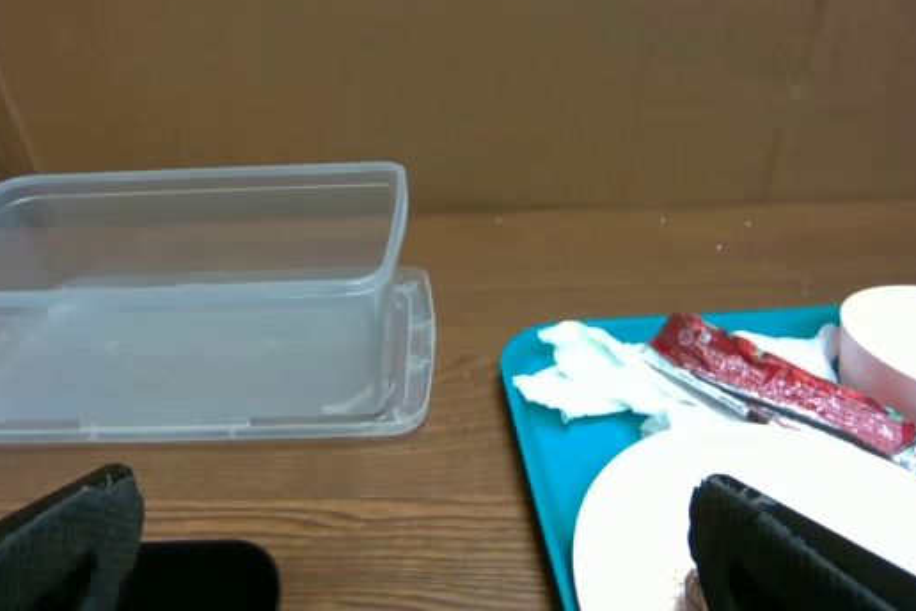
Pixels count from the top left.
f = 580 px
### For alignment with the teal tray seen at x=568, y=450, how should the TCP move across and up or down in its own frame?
8.1 cm to the right, then 14.3 cm down

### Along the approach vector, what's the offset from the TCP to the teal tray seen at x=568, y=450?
around 17.4 cm

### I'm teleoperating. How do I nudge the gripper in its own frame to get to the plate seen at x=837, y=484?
19.6 cm to the right, then 12.7 cm down, then 13.1 cm forward

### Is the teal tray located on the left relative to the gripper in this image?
no

